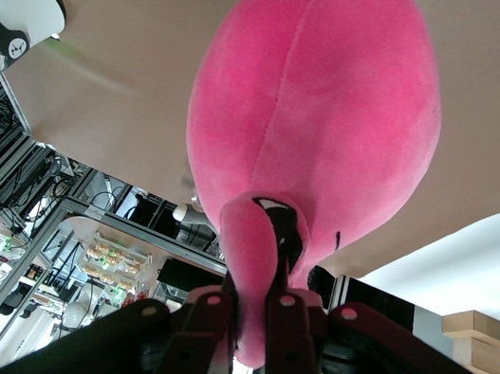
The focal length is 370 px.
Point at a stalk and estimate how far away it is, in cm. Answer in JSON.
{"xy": [251, 298], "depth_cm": 12.8}
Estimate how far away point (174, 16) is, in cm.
60.8
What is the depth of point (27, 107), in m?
1.005
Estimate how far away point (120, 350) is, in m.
0.099
